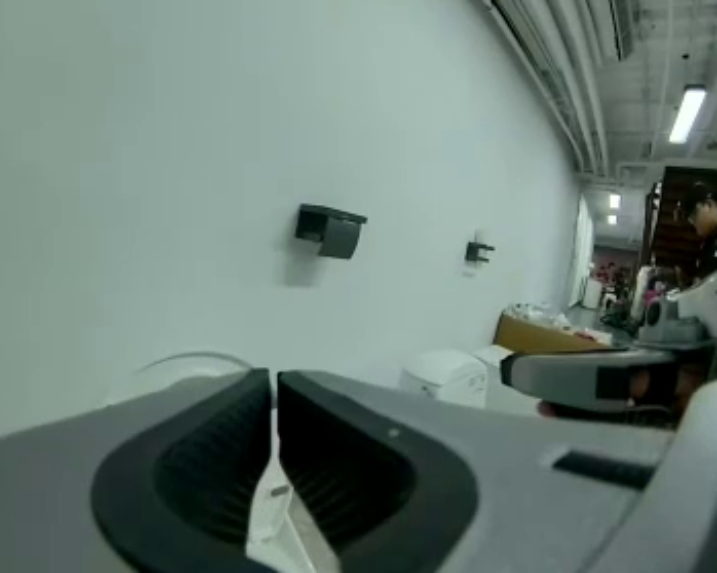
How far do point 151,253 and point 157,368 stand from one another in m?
0.31

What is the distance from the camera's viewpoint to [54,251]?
422mm

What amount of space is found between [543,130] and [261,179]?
9.889 ft

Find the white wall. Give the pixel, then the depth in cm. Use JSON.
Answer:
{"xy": [134, 72], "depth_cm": 42.3}

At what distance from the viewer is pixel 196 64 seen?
51.1 centimetres

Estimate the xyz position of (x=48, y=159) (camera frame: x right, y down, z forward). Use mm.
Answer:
(-574, -220, 361)

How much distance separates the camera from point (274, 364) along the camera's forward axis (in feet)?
3.04

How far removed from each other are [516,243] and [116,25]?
105.22 inches

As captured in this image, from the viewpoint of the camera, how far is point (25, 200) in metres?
0.35

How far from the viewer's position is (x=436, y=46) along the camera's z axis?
1148 mm

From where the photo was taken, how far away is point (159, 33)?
0.43 m

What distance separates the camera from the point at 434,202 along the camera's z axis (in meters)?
1.35

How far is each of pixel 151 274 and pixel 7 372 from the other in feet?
1.32

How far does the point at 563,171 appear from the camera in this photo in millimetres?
3608

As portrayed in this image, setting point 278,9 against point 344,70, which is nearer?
point 278,9

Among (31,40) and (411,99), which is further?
(411,99)

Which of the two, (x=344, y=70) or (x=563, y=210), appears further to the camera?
(x=563, y=210)

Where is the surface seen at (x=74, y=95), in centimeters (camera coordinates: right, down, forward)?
(-53.0, -35.3, 35.5)
